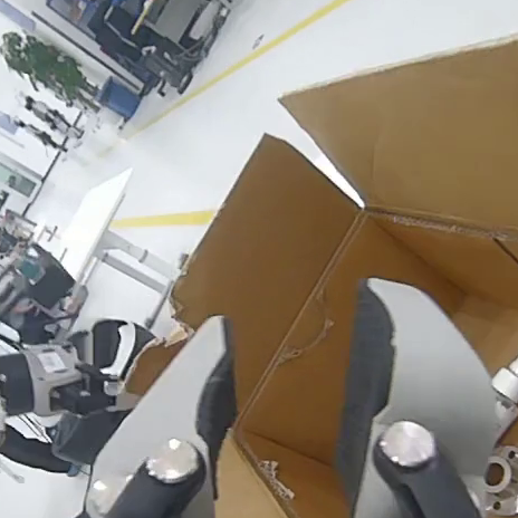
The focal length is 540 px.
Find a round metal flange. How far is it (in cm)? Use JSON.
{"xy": [509, 478], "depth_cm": 40.6}
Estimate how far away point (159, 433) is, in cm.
9.5
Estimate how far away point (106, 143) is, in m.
6.107
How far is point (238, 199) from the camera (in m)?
0.397
